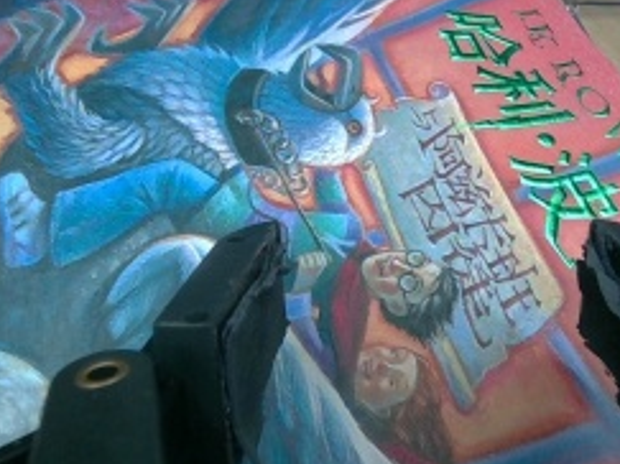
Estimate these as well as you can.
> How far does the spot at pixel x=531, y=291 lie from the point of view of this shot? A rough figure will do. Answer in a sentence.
Measured from the camera, the spot at pixel x=531, y=291 is 12 centimetres away.
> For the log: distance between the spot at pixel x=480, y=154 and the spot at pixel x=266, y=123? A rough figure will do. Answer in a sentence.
The spot at pixel x=266, y=123 lies at a distance from the spot at pixel x=480, y=154 of about 5 centimetres.
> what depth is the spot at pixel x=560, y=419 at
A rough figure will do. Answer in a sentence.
The z-distance from the camera to the spot at pixel x=560, y=419 is 10 centimetres.
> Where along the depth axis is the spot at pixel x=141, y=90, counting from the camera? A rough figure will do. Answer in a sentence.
From the lens, the spot at pixel x=141, y=90 is about 14 centimetres away.
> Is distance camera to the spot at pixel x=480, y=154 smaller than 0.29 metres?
Yes.
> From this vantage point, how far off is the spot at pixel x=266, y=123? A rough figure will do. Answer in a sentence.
Looking through the camera, the spot at pixel x=266, y=123 is about 14 centimetres away.
